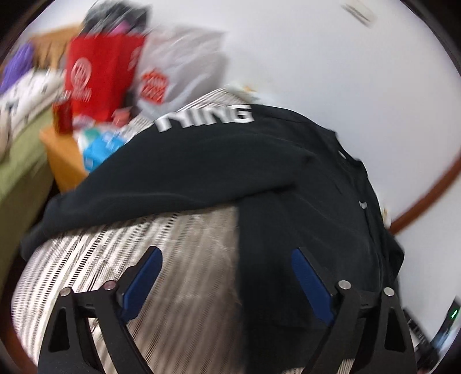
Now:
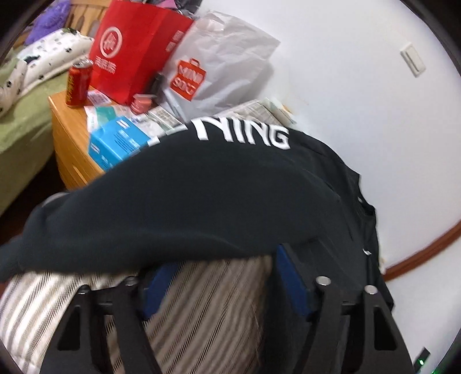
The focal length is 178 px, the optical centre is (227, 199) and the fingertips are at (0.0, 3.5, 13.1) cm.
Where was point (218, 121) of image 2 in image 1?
[180, 113]
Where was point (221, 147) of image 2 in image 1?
[184, 132]
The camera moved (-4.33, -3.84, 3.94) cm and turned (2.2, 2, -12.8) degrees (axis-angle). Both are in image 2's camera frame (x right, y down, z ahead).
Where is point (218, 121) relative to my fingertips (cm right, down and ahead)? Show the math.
Same point in image 1: (180, 113)
Lens distortion: too large to triangulate
Estimated depth: about 20.6 cm
Right of the camera: about -1.1 cm
Down from the camera: about -9.8 cm
Offset = (right, down, depth) - fingertips = (-1.1, -9.8, 20.6) - (0.0, 3.5, 13.1) = (-1.1, -13.3, 7.5) cm
Between the fingers? no
